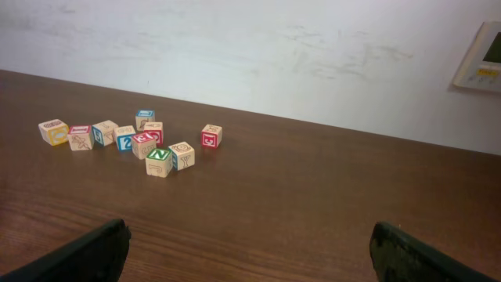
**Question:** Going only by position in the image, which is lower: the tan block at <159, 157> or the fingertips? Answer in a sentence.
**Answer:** The fingertips are lower in the image.

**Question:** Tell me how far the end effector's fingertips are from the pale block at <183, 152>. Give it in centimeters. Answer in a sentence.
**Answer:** Right now, the pale block at <183, 152> is 31 centimeters from the gripper tips.

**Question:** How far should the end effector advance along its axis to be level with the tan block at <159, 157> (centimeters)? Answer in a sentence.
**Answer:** Along where the gripper points, the separation between its tips and the tan block at <159, 157> is 25 centimeters.

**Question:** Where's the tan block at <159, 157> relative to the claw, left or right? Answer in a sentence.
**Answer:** The lateral correction needed for the tan block at <159, 157> is to the left.

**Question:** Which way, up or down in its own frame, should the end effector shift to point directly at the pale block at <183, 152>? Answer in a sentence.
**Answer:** In the end effector's frame, the vertical direction toward the pale block at <183, 152> is down.

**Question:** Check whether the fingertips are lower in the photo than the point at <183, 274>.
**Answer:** No.

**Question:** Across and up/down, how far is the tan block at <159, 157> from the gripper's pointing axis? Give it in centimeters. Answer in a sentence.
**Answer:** In the gripper's frame, pointing the fingers straight at the tan block at <159, 157> calls for a shift of 13 centimeters to the left and 11 centimeters down.

